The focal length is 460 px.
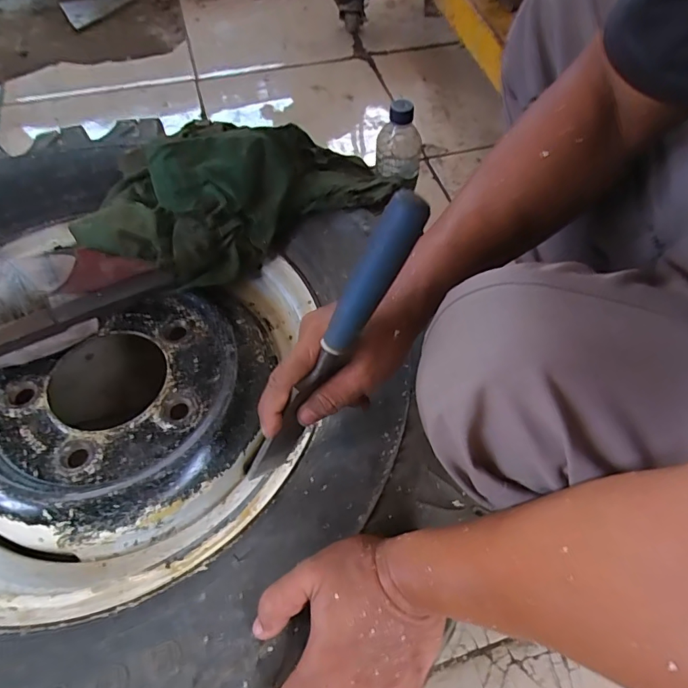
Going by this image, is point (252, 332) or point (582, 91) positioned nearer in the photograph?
point (582, 91)

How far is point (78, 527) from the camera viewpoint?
0.404 metres

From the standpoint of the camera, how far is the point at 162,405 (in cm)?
46.8

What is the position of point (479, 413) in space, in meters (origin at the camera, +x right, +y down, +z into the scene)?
(0.067, 0.035, 0.222)

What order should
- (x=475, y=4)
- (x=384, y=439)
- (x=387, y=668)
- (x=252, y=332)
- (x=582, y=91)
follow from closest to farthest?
(x=387, y=668) < (x=582, y=91) < (x=384, y=439) < (x=252, y=332) < (x=475, y=4)

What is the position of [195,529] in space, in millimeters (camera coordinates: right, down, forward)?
(-135, 171, 423)

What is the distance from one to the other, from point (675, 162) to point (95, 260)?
51.5cm

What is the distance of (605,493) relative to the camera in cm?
18.1

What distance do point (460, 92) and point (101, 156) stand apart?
0.826 meters

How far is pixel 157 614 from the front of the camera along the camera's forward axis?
330 millimetres

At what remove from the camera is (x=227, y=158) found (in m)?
0.487

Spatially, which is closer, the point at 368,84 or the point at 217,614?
the point at 217,614

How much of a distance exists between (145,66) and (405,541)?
127.2cm

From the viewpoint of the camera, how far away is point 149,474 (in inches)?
16.23

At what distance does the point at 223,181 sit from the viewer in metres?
0.489

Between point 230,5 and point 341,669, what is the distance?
1.506m

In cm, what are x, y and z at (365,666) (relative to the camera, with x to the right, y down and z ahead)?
(1.4, 20.1, 27.4)

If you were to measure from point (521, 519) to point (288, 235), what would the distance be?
1.363 feet

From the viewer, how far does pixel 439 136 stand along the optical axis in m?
0.994

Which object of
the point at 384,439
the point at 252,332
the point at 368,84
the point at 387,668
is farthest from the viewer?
the point at 368,84

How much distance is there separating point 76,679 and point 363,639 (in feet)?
0.629

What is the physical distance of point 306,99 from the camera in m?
1.064
